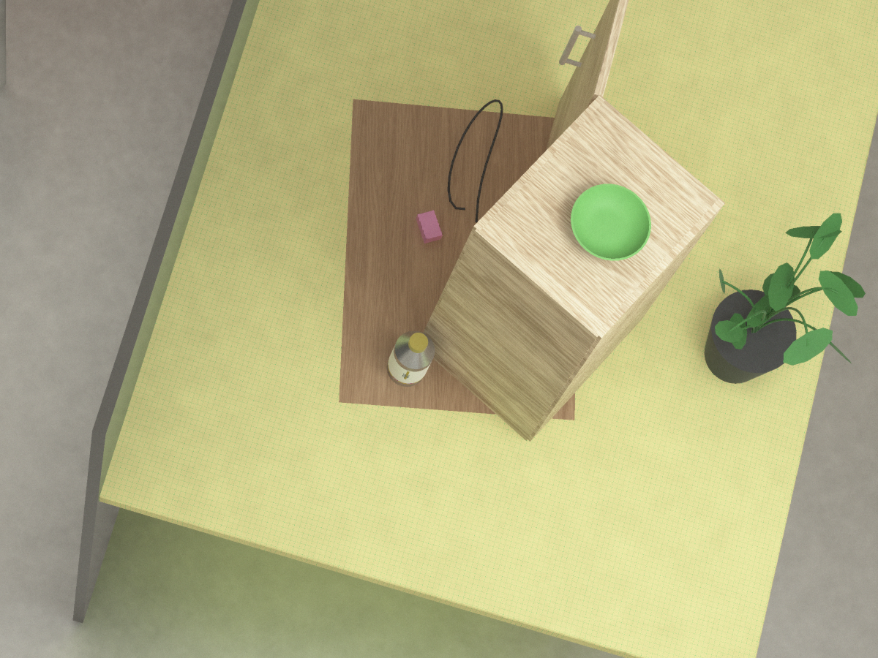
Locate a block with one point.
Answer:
(429, 227)

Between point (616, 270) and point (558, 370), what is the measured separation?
22.7 centimetres

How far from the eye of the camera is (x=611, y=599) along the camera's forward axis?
4156mm

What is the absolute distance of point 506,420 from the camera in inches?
165.82

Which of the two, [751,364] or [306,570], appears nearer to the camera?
[751,364]

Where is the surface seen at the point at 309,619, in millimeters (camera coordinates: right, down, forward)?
(-251, 562, 5010)

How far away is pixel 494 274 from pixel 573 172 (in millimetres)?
190

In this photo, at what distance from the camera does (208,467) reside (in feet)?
13.521

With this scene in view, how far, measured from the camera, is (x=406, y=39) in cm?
441.0

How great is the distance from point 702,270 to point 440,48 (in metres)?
0.585

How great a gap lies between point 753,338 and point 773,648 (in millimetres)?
1135

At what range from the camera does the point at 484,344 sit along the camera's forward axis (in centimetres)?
403.2

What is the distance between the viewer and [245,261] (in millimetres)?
4240

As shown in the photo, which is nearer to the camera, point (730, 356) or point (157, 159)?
point (730, 356)

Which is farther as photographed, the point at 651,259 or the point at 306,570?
the point at 306,570

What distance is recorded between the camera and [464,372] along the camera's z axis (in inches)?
164.74

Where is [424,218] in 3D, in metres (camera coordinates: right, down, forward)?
(-0.024, -0.182, 4.290)

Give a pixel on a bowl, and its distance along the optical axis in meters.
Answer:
(611, 221), 3.761 meters

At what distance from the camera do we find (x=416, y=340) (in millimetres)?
4094
